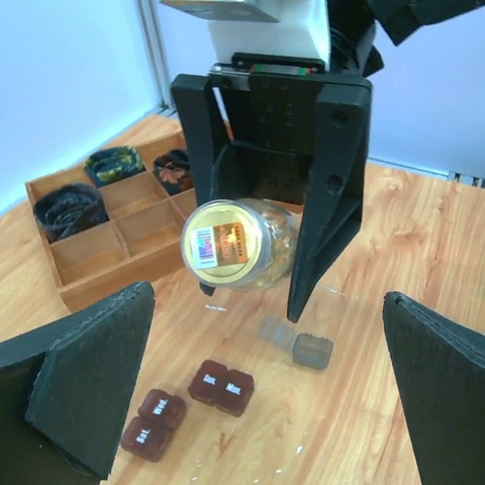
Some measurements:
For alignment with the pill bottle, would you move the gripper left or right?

left

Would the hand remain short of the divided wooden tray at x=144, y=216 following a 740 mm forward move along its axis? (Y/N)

N

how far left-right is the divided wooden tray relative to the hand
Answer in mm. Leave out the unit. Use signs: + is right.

-179

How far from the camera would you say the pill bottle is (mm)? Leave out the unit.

176

